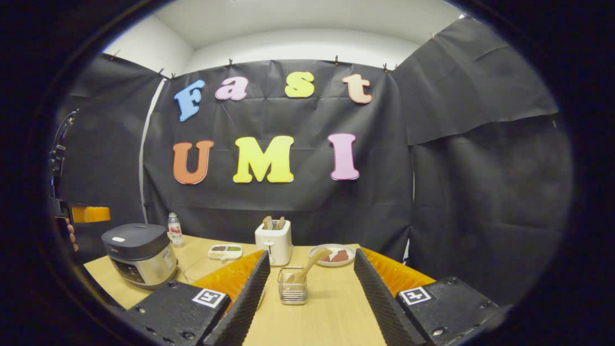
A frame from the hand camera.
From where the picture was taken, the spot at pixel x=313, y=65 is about 1.147 metres away.
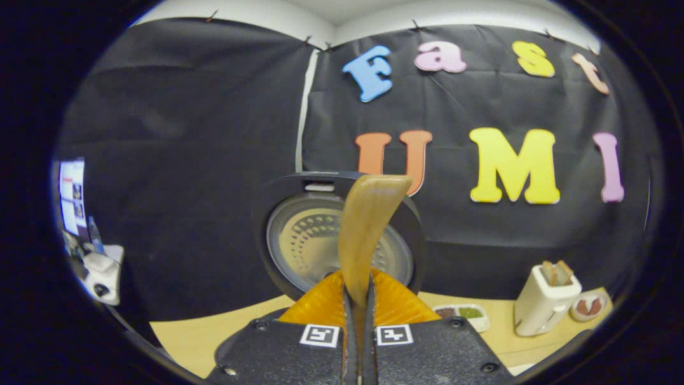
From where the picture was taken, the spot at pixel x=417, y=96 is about 0.739 metres away.
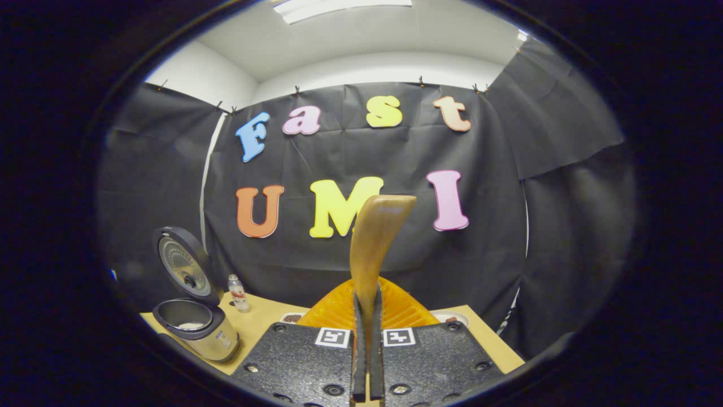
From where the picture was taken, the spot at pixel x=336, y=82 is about 1.056 metres away.
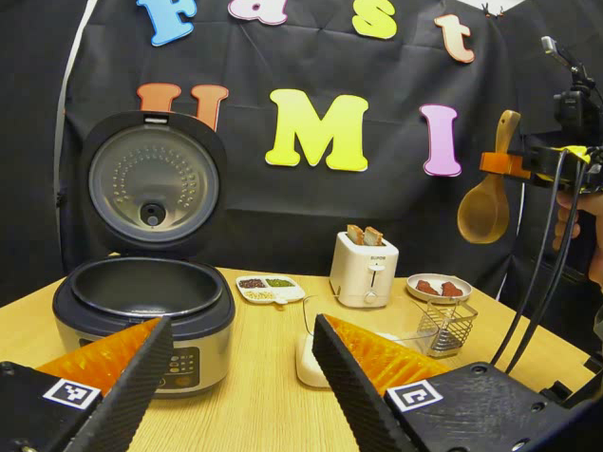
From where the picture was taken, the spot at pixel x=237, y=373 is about 0.387 metres away.
